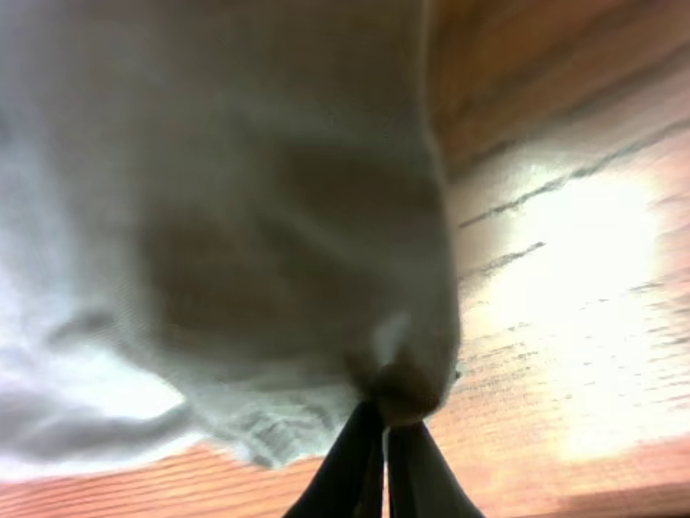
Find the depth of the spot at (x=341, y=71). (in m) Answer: 0.064m
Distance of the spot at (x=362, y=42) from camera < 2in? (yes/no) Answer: No
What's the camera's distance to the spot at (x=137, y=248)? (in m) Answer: 0.093m
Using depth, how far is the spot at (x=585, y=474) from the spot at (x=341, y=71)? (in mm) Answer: 126mm
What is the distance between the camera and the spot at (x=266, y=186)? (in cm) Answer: 7.9cm
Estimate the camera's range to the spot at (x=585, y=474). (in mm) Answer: 125mm
